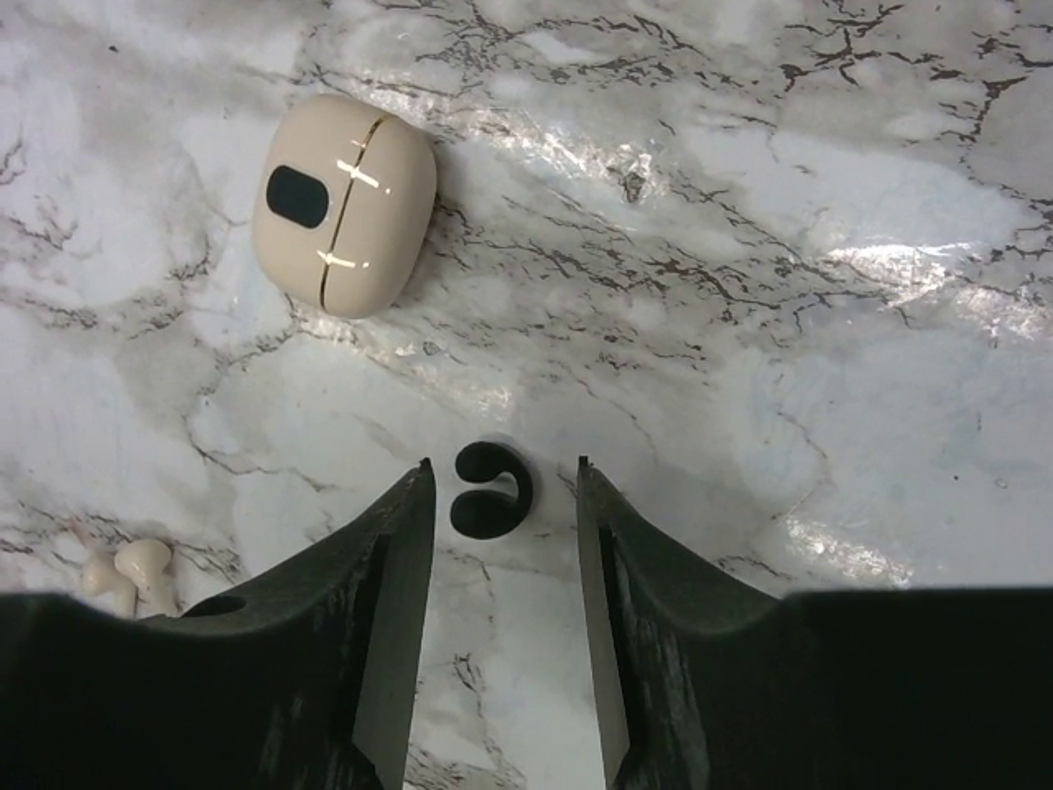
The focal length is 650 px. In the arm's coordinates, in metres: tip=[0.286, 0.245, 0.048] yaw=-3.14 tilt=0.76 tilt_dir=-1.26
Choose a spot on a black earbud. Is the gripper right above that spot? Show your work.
Black earbud: at (481, 514)
Spot straight below the gripper: (542, 450)
Offset right in the picture ≈ -0.017 m
Offset up in the picture ≈ -0.019 m
Picture right, in the arm's axes = (cos(yaw), sin(yaw)) = (cos(-3.14), sin(-3.14)) = (-1.000, -0.002)
Picture up, in the arm's axes = (-sin(yaw), cos(yaw)) = (0.002, -1.000)
Move = offset right · picture right + offset up · picture up = -0.017 · (-1.000, -0.002) + (-0.019) · (0.002, -1.000) = (0.017, 0.019) m
New position = tip + move = (0.286, 0.245) + (0.017, 0.019) = (0.303, 0.264) m
Distance to move = √(0.017² + 0.019²) = 0.025 m
Lined up (within 0.02 m)? 0.025 ≥ 0.02, so no
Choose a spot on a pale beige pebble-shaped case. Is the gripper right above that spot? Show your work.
Pale beige pebble-shaped case: at (346, 198)
Spot straight below the gripper: (542, 450)
Offset right in the picture ≈ -0.042 m
Offset up in the picture ≈ 0.066 m
Picture right, in the arm's axes = (cos(yaw), sin(yaw)) = (cos(-3.14), sin(-3.14)) = (-1.000, -0.002)
Picture up, in the arm's axes = (-sin(yaw), cos(yaw)) = (0.002, -1.000)
Move = offset right · picture right + offset up · picture up = -0.042 · (-1.000, -0.002) + 0.066 · (0.002, -1.000) = (0.042, -0.066) m
New position = tip + move = (0.286, 0.245) + (0.042, -0.066) = (0.328, 0.179) m
Distance to move = √(0.042² + (-0.066)²) = 0.078 m
Lined up (within 0.02 m)? 0.078 ≥ 0.02, so no
